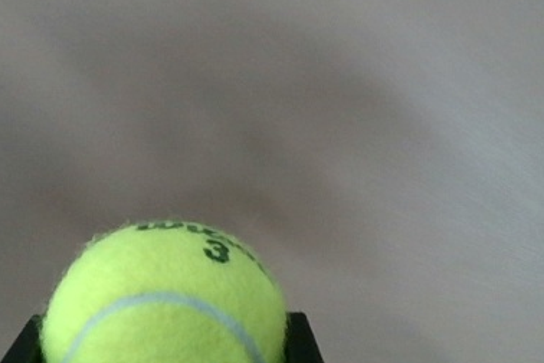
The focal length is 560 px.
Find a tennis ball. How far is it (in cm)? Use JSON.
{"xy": [164, 319], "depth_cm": 11.6}
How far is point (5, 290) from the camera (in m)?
0.253
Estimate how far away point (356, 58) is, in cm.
21.5
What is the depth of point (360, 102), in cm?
21.5
